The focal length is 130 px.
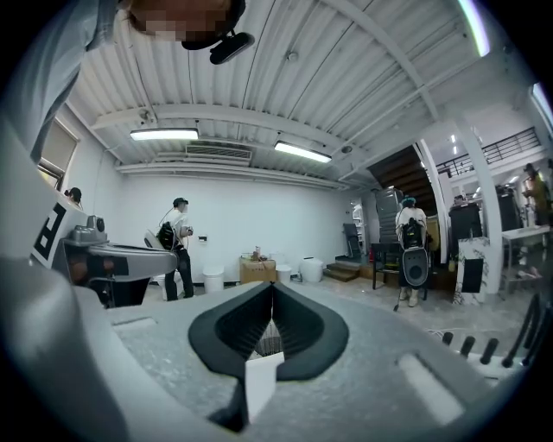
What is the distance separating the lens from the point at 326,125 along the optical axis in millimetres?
1861

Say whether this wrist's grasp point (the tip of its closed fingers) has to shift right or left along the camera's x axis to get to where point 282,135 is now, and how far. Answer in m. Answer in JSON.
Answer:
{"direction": "right", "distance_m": 0.161}

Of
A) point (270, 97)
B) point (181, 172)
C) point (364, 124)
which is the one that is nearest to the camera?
point (270, 97)

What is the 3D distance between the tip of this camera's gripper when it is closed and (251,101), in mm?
2153

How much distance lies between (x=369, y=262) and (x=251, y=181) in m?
3.600

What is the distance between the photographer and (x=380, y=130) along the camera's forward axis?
1742mm

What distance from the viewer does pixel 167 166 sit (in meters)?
2.116

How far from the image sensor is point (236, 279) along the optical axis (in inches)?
105.16

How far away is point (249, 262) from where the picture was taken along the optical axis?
2.164 meters

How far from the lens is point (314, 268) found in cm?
273.6

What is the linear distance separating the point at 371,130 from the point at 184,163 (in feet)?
12.012

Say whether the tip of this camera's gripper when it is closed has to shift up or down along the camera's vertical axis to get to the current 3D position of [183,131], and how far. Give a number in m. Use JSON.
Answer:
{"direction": "up", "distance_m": 1.306}

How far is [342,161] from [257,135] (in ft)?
6.976

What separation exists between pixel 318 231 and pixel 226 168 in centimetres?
278.2

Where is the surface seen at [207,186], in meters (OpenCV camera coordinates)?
(-1.504, -0.728, 2.759)

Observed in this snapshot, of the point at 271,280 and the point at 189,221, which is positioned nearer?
the point at 271,280

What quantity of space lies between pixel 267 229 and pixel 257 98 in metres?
2.496

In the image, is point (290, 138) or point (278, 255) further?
point (278, 255)

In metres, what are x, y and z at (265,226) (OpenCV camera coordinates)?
(-0.187, 0.185, 3.039)

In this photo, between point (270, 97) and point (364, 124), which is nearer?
point (270, 97)

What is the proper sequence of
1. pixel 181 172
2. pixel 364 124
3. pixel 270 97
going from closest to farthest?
pixel 270 97, pixel 364 124, pixel 181 172

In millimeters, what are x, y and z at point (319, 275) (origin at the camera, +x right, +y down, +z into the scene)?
(1033, 1297, 2735)

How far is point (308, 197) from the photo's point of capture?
11.702ft

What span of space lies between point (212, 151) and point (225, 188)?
3.009ft

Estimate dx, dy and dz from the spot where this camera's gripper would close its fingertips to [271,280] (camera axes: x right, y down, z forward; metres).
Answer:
(-0.027, 1.014, 2.034)

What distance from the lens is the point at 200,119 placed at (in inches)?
63.11

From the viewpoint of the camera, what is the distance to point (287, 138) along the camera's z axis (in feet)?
7.291
